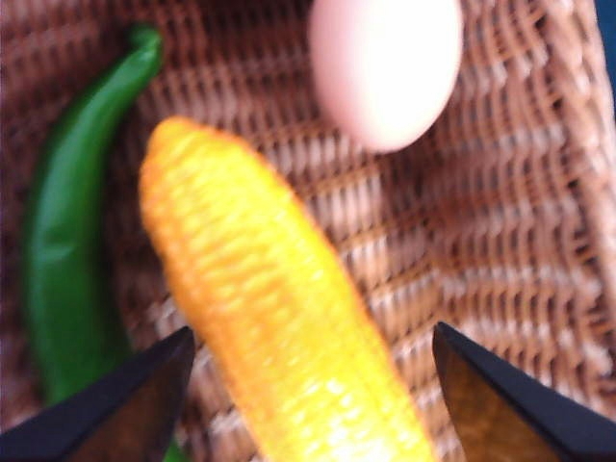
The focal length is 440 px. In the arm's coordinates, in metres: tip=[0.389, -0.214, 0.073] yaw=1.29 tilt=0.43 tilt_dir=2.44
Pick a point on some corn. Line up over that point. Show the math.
Corn: at (280, 319)
Where the gripper would land: (318, 336)
Error right in the image ≈ -0.012 m
Error up in the image ≈ 0.007 m
Image right, in the arm's axes = (cos(yaw), sin(yaw)) = (cos(1.29), sin(1.29)) = (0.277, 0.961)
Image up, in the arm's axes = (-sin(yaw), cos(yaw)) = (-0.961, 0.277)
Move = error right × image right + error up × image up = -0.012 × (0.277, 0.961) + 0.007 × (-0.961, 0.277) = (-0.010, -0.010) m
Target = tip + move = (0.389, -0.214) + (-0.010, -0.010) = (0.379, -0.224) m
Distance to move = √((-0.010)² + (-0.010)²) = 0.014 m
Already lined up (within 0.02 m)? 0.014 < 0.02, so yes
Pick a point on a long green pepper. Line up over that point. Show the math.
Long green pepper: at (67, 242)
Where the gripper would land: (318, 336)
Error right in the image ≈ -0.067 m
Error up in the image ≈ 0.027 m
Image right, in the arm's axes = (cos(yaw), sin(yaw)) = (cos(1.29), sin(1.29)) = (0.277, 0.961)
Image up, in the arm's axes = (-sin(yaw), cos(yaw)) = (-0.961, 0.277)
Move = error right × image right + error up × image up = -0.067 × (0.277, 0.961) + 0.027 × (-0.961, 0.277) = (-0.045, -0.057) m
Target = tip + move = (0.389, -0.214) + (-0.045, -0.057) = (0.344, -0.271) m
Distance to move = √((-0.045)² + (-0.057)²) = 0.073 m
Already lined up (within 0.02 m)? 0.073 ≥ 0.02, so no
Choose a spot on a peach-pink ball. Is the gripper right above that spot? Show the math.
Peach-pink ball: at (385, 67)
Where the gripper would land: (318, 336)
Error right in the image ≈ 0.018 m
Error up in the image ≈ 0.075 m
Image right, in the arm's axes = (cos(yaw), sin(yaw)) = (cos(1.29), sin(1.29)) = (0.277, 0.961)
Image up, in the arm's axes = (-sin(yaw), cos(yaw)) = (-0.961, 0.277)
Move = error right × image right + error up × image up = 0.018 × (0.277, 0.961) + 0.075 × (-0.961, 0.277) = (-0.067, 0.038) m
Target = tip + move = (0.389, -0.214) + (-0.067, 0.038) = (0.322, -0.176) m
Distance to move = √((-0.067)² + 0.038²) = 0.077 m
Lined up (within 0.02 m)? 0.077 ≥ 0.02, so no
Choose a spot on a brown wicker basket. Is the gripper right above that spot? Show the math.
Brown wicker basket: at (500, 250)
Where the gripper would land: (318, 336)
Error right in the image ≈ 0.063 m
Error up in the image ≈ 0.023 m
Image right, in the arm's axes = (cos(yaw), sin(yaw)) = (cos(1.29), sin(1.29)) = (0.277, 0.961)
Image up, in the arm's axes = (-sin(yaw), cos(yaw)) = (-0.961, 0.277)
Move = error right × image right + error up × image up = 0.063 × (0.277, 0.961) + 0.023 × (-0.961, 0.277) = (-0.005, 0.067) m
Target = tip + move = (0.389, -0.214) + (-0.005, 0.067) = (0.384, -0.147) m
Distance to move = √((-0.005)² + 0.067²) = 0.067 m
Lined up (within 0.02 m)? 0.067 ≥ 0.02, so no
